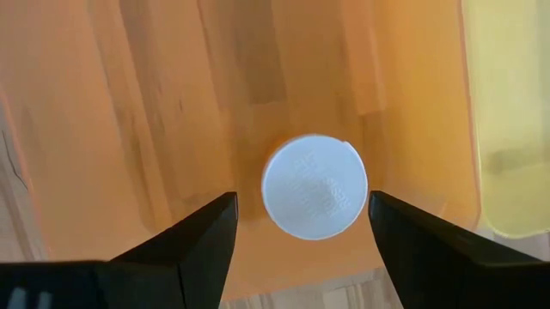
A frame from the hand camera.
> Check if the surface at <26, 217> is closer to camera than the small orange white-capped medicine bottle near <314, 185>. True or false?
false
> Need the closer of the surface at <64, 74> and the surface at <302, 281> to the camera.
It looks like the surface at <64, 74> is nearer.
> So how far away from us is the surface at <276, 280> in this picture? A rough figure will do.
19 cm.
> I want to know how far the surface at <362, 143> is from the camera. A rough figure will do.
Close to 18 cm.
